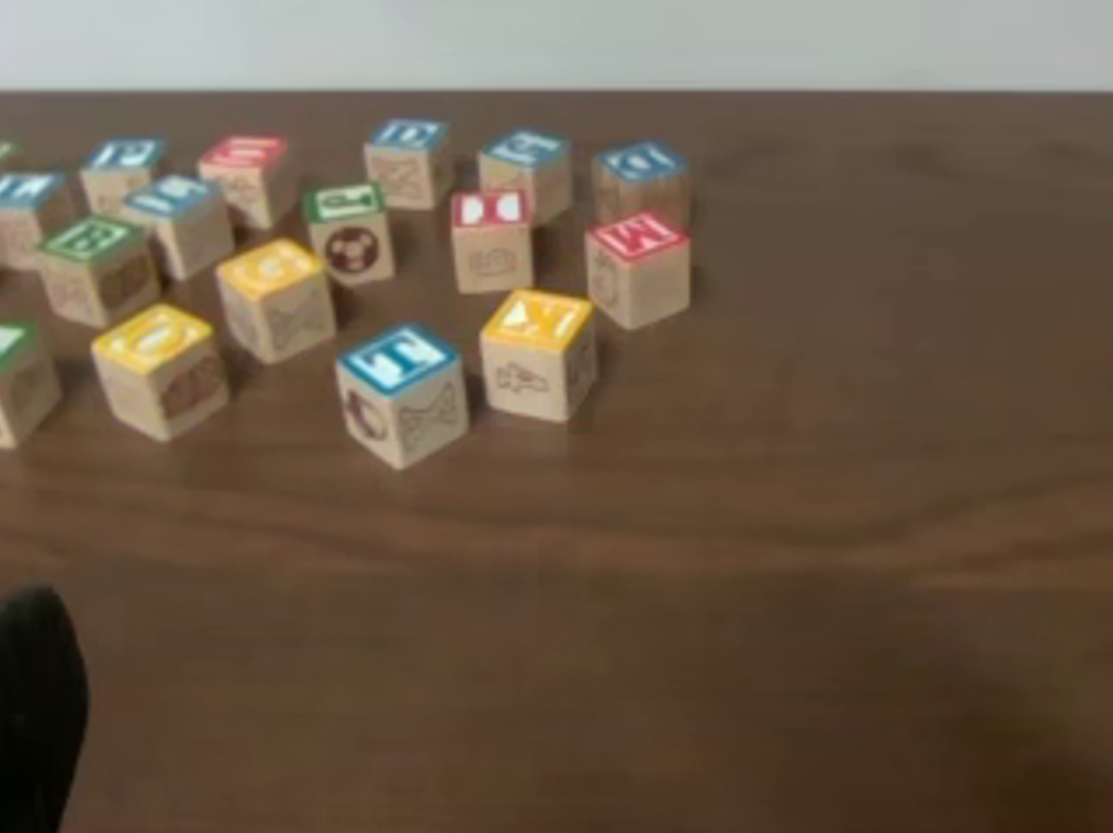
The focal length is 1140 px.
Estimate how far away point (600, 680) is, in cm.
29.1
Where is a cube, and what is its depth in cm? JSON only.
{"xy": [407, 414], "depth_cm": 35.3}
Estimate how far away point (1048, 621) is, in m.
0.30
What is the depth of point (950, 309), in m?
0.43
